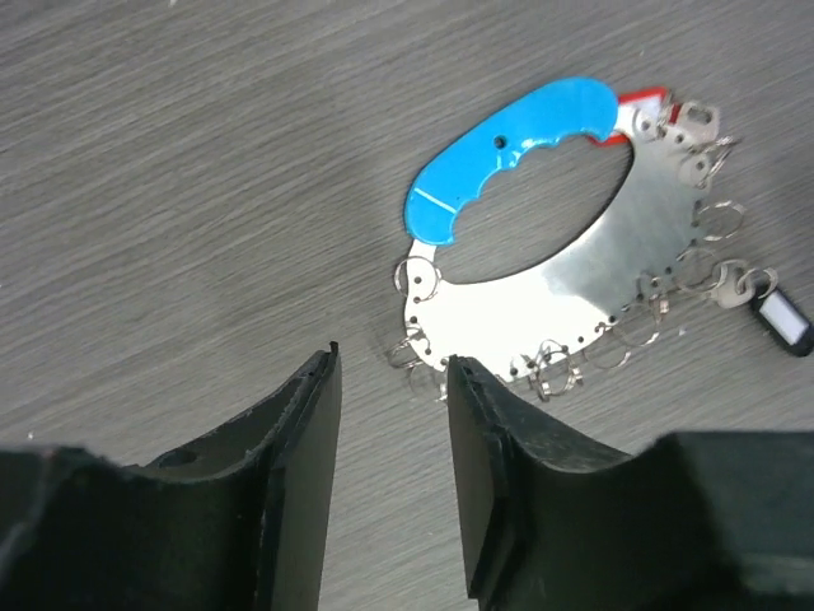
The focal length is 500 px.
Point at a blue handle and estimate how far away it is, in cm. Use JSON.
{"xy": [572, 107], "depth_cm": 23.5}
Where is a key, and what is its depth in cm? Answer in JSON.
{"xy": [776, 311], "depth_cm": 26.2}
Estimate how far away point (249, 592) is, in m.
0.07
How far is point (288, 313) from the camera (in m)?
0.24
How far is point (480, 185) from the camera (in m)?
0.24
